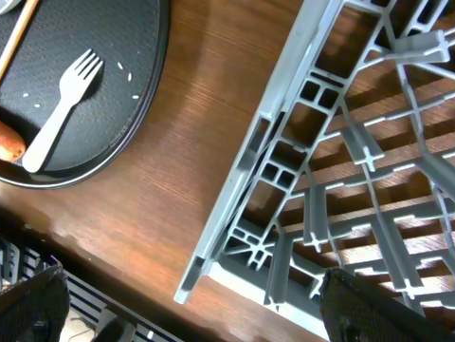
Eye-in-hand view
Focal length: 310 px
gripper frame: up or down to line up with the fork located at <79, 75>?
up
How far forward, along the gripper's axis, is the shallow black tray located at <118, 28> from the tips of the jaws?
21.9 cm
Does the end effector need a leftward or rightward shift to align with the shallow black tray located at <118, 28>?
left
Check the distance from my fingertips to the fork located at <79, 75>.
25.1 cm
